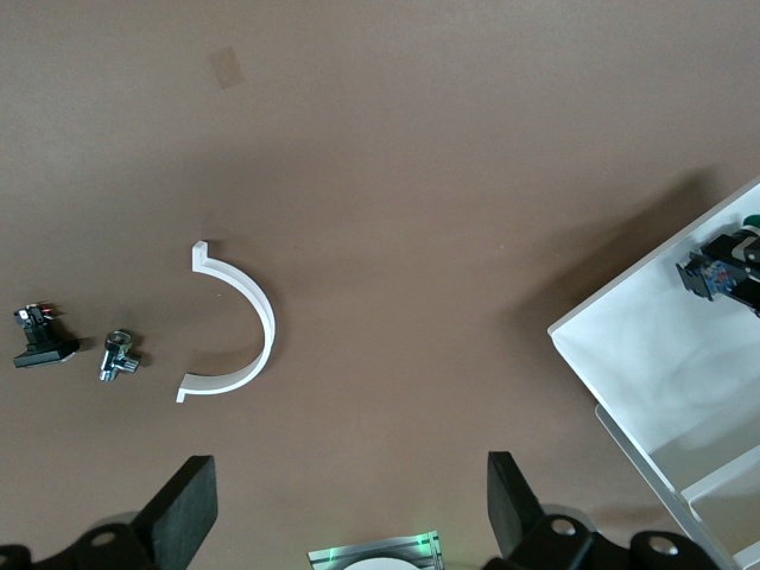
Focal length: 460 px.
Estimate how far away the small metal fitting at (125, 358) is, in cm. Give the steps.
Real span ≈ 3.5 cm
Endpoints: (105, 354), (138, 361)
Span in the image = sqrt((138 - 105)^2 + (361 - 354)^2) = 34 px
Depth = focal length * real span / span in the image = 460 * 3.5 / 34 = 47.4 cm
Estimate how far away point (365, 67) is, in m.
0.409
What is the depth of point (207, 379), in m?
0.533
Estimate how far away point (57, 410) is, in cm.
54.5
